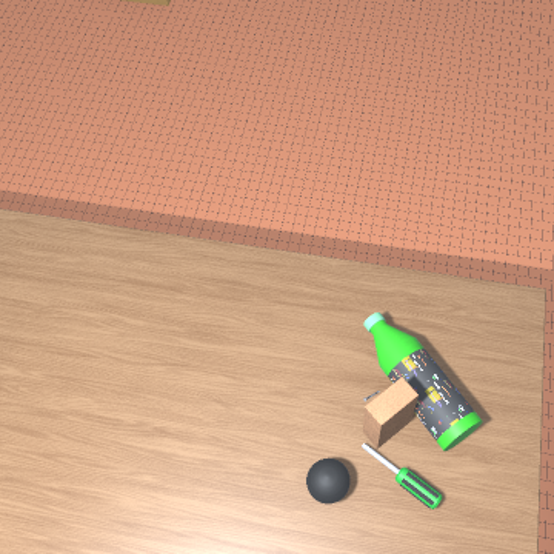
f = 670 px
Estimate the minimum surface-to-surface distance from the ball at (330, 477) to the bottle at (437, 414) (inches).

approximately 5 inches

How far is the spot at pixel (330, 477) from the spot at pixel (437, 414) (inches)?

approximately 6 inches

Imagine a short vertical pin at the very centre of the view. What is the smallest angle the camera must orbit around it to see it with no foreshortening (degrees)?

approximately 61 degrees

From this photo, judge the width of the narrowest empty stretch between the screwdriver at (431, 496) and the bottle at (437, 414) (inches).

approximately 2 inches

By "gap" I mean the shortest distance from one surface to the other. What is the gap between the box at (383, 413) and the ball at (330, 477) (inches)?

approximately 2 inches

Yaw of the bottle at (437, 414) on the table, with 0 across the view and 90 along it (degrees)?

approximately 58 degrees

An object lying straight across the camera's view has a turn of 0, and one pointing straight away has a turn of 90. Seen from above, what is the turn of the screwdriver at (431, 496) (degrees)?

approximately 41 degrees

